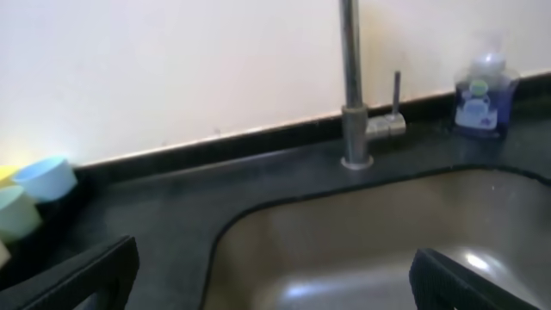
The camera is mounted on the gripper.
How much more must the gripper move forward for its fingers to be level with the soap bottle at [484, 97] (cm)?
approximately 31.3 centimeters
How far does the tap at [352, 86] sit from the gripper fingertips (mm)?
approximately 309 millimeters
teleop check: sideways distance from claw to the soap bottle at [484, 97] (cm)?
26.5 centimeters right
